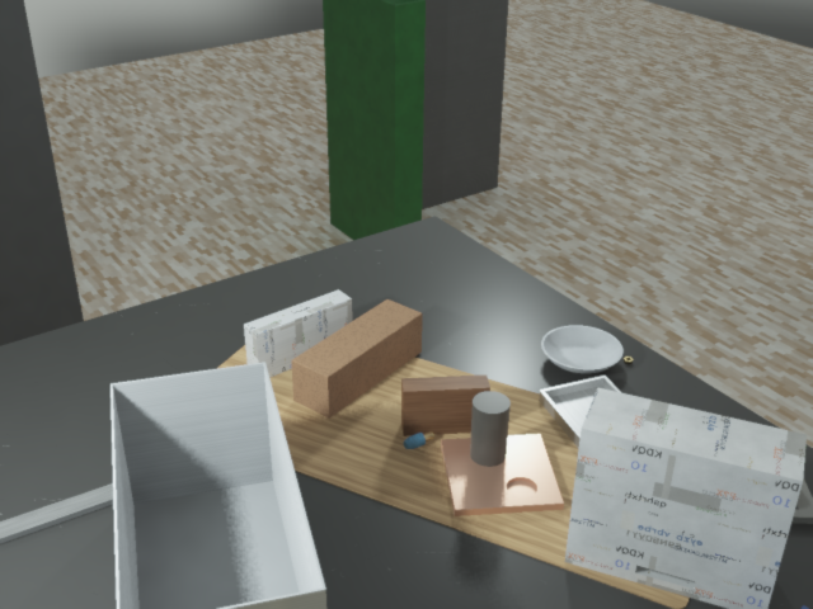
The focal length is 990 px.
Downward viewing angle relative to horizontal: 31°
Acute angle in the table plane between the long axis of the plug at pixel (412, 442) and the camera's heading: 58°
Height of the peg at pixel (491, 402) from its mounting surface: 2.7 in
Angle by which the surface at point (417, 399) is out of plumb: 0°
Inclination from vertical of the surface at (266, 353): 0°
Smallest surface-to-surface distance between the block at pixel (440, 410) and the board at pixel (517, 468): 0.7 in
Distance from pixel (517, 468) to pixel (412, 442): 4.6 in
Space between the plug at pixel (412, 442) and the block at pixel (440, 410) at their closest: 0.2 in
